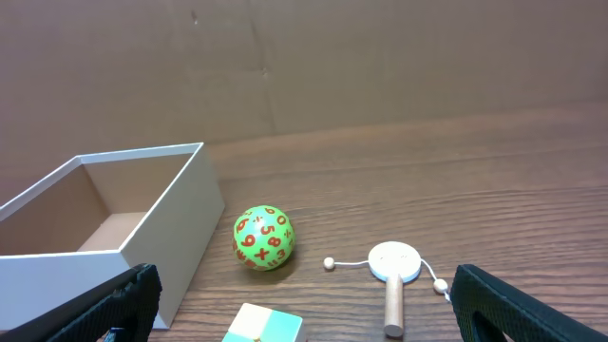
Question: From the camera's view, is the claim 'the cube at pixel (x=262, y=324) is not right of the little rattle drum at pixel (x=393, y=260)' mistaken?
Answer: No

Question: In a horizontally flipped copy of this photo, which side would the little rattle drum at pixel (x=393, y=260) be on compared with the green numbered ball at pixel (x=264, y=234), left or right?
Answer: Left

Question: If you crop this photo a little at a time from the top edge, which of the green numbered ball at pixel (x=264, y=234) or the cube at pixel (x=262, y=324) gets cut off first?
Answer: The green numbered ball

